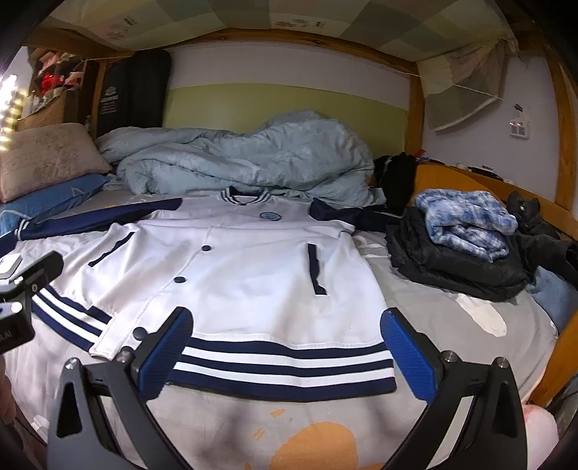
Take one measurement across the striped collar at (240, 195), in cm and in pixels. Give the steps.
Real size: about 17.7 cm
Edge pixels: (219, 194), (269, 198)
Size in the image = sqrt((269 - 219)^2 + (198 - 194)^2) = 50 px
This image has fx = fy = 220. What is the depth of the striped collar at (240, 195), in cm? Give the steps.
Depth = focal length * real size / size in the image = 220 * 17.7 / 50 = 77.9 cm
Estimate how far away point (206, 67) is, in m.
0.881
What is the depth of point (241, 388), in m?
0.162
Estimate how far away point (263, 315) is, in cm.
23.3
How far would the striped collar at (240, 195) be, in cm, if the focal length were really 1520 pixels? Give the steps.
Depth = focal length * real size / size in the image = 1520 * 17.7 / 50 = 538.1 cm
